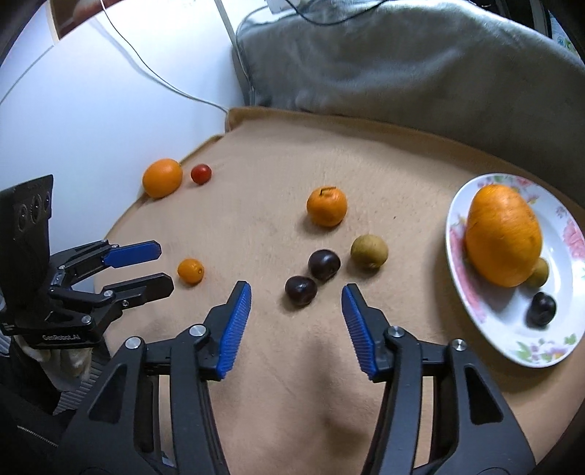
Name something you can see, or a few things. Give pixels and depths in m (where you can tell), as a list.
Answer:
- partly hidden brown fruit (540, 272)
- brown-green fruit (369, 251): 0.155 m
- dark plum (543, 309)
- mandarin (326, 206): 0.190 m
- floral plate (505, 329)

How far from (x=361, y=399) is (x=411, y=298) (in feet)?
0.261

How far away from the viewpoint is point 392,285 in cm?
15.4

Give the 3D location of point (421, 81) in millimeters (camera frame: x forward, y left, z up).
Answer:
(176, -139, 164)

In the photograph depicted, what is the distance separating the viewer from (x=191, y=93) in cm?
33.8

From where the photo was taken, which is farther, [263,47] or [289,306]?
[263,47]

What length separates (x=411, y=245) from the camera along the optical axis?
0.170 meters

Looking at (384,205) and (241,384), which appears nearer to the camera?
(241,384)

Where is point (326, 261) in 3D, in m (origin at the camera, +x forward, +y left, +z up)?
(0.166, -0.024, -0.022)

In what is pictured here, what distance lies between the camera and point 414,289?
0.480 feet

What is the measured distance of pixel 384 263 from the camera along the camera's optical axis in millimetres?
168

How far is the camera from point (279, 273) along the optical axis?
189mm

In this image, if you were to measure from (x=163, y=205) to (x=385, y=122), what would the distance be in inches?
13.98

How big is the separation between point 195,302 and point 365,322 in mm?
162

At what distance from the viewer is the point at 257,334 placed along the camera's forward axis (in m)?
0.157

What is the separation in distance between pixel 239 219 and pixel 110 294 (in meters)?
0.163

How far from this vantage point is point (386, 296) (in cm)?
15.0

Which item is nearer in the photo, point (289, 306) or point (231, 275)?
point (289, 306)
